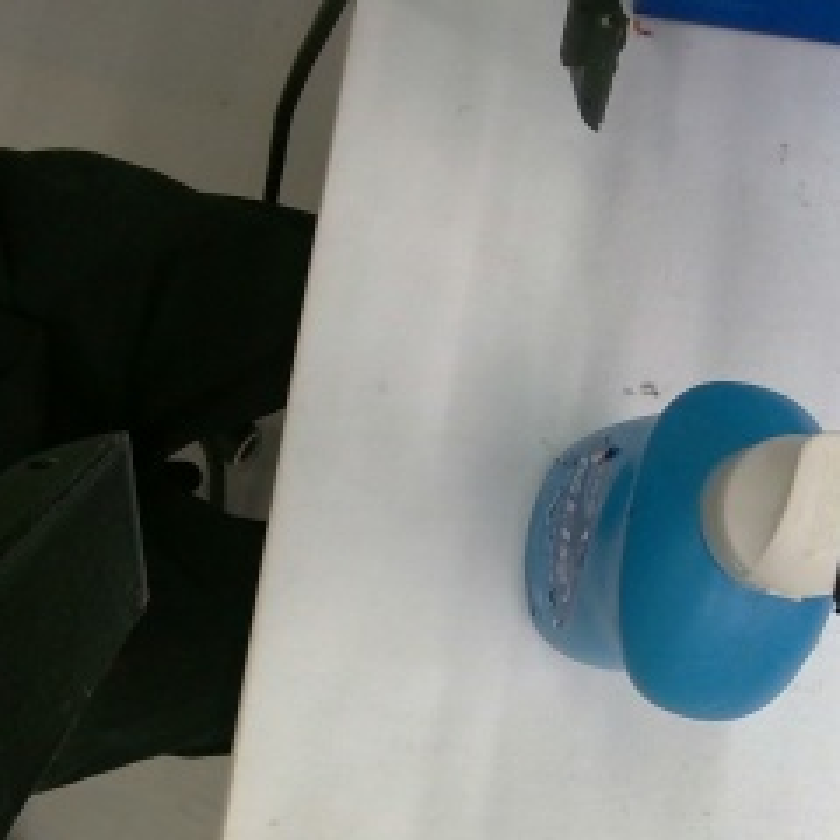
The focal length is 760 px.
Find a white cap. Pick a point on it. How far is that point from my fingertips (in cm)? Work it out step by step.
Where the fingertips would meet: at (478, 463), depth ≈ 11.2 cm
White cap: at (782, 512), depth ≈ 14.8 cm
Ahead = object depth − fingertip depth = 14.8 − 11.2 = 3.6 cm
Right of the fingertips ≈ 6.2 cm
Down from the fingertips ≈ 1.2 cm
Straight-line distance = √(ahead² + right² + down²) = √(3.6² + 6.2² + 1.2²) = 7.3 cm
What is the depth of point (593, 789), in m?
0.323
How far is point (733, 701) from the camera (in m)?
0.183
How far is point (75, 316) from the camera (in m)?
0.444
